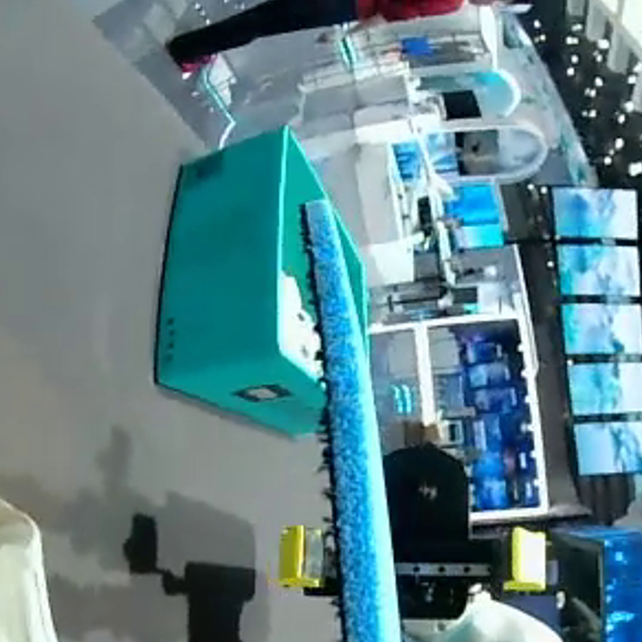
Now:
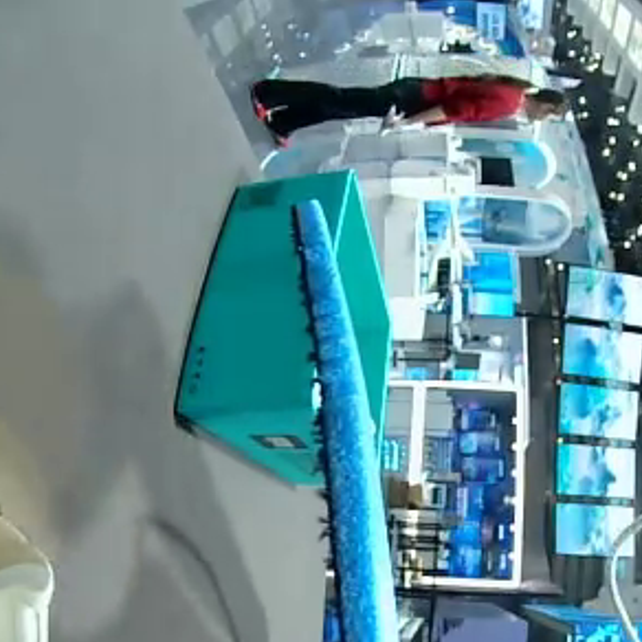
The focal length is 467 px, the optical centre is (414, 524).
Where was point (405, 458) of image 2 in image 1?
[417, 399]
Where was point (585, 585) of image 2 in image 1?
[614, 503]
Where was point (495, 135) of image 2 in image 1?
[453, 69]
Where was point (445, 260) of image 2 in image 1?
[424, 199]
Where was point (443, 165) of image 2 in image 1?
[405, 107]
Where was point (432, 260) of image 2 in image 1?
[410, 201]
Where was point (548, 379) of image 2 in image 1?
[548, 302]
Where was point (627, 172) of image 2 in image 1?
[595, 88]
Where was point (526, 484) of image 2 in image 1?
[541, 409]
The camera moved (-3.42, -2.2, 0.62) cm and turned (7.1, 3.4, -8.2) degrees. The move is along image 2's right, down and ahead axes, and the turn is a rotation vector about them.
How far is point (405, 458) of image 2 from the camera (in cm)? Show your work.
Match in image 1: (417, 399)
Lens distortion: small
Without the rotation = (417, 399) rotated by (-7.1, -3.4, 8.2) degrees = (403, 459)
Disparity in x = 403 - 405 = -2 px, too small to triangulate
Depth by eye ≈ 688.0 cm
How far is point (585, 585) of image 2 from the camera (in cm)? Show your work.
Match in image 1: (614, 503)
Lens distortion: too large to triangulate
Depth by eye ≈ 662.7 cm
